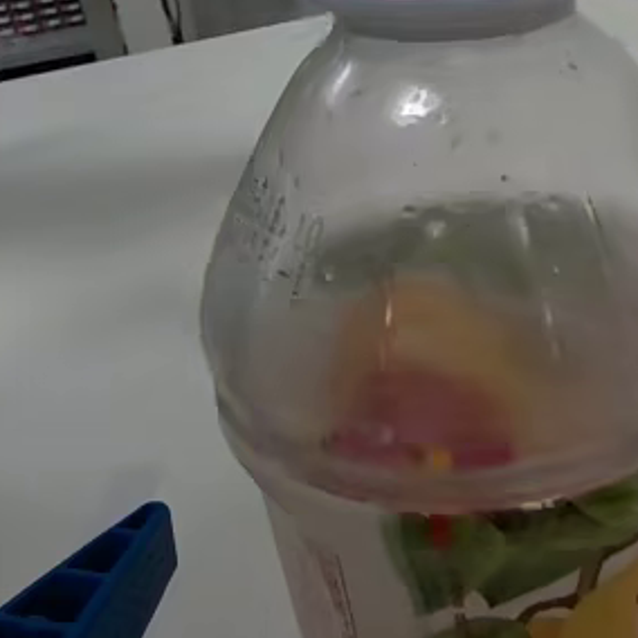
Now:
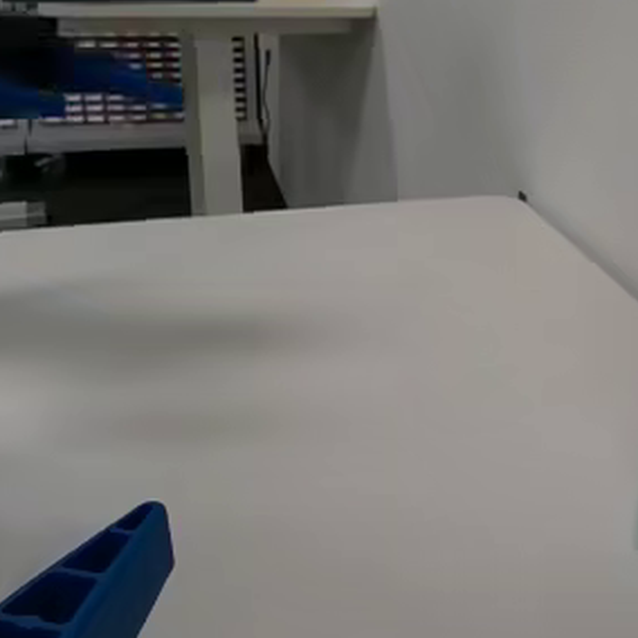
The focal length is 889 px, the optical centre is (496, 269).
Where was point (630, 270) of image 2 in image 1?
out of view
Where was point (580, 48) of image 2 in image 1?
out of view
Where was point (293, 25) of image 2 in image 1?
out of view
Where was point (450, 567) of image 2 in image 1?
out of view
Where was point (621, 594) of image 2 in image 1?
out of view
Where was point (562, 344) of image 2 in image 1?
out of view
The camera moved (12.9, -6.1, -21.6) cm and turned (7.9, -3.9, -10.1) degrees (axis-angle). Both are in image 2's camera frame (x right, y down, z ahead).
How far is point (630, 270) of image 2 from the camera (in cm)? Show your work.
In image 1: out of view, so can't triangulate
Depth ~ 86.9 cm
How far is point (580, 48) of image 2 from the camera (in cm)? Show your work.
In image 1: out of view, so can't triangulate
Depth ~ 92.1 cm
